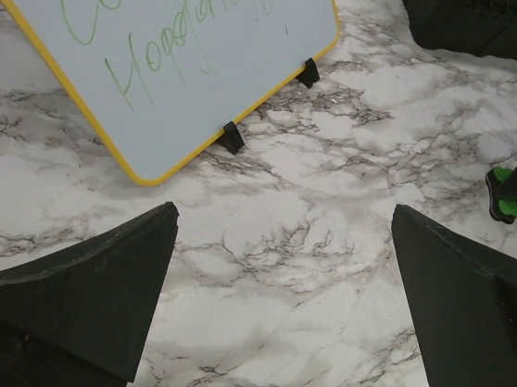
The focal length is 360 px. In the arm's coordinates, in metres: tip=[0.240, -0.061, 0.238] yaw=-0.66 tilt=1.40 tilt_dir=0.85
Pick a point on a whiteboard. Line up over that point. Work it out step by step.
Whiteboard: at (168, 39)
Going straight down, the gripper lands at: (220, 302)
Offset right in the picture ≈ -0.080 m
Offset up in the picture ≈ 0.206 m
Picture right, in the arm's axes = (cos(yaw), sin(yaw)) = (cos(-0.66), sin(-0.66)) = (0.790, -0.613)
Picture up, in the arm's axes = (-sin(yaw), cos(yaw)) = (0.613, 0.790)
Move = offset right · picture right + offset up · picture up = -0.080 · (0.790, -0.613) + 0.206 · (0.613, 0.790) = (0.063, 0.212) m
New position = tip + move = (0.240, -0.061) + (0.063, 0.212) = (0.303, 0.151) m
Distance to move = √(0.063² + 0.212²) = 0.221 m
Lined up before the move (within 0.02 m)? 0.221 ≥ 0.02, so no
